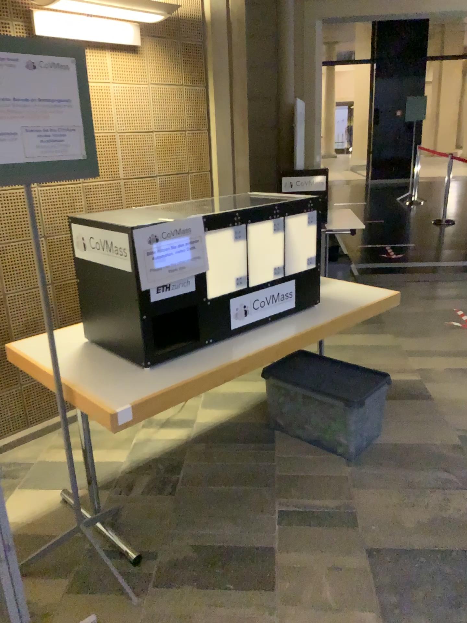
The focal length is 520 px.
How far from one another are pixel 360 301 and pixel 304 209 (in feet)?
1.90

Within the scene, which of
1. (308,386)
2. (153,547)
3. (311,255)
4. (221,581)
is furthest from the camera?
(308,386)

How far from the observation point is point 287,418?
9.07 ft

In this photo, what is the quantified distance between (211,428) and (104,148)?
1.64 metres

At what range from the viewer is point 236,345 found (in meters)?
2.05

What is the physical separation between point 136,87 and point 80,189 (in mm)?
664

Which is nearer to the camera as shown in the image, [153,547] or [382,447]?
[153,547]

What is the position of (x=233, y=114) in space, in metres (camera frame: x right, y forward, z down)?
(0.01, 3.46, -1.27)

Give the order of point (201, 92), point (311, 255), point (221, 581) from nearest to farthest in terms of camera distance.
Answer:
point (221, 581) → point (311, 255) → point (201, 92)

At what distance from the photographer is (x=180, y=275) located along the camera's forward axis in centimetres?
187

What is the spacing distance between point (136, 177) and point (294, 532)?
206 centimetres

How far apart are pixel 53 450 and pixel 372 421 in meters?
1.64

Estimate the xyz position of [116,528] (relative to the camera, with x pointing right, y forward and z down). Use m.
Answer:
(-0.47, 2.12, 0.91)

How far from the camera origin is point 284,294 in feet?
7.58

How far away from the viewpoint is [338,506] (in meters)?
2.22

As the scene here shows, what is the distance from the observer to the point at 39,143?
1.56 m

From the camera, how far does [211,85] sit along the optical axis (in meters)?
3.31

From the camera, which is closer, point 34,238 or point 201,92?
point 34,238

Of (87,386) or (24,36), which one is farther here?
(24,36)

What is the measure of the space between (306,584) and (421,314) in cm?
311

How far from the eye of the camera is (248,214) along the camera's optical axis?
2057 mm

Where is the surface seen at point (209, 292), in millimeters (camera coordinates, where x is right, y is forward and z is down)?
(-90, 2016, -49)

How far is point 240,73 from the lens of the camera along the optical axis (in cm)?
349
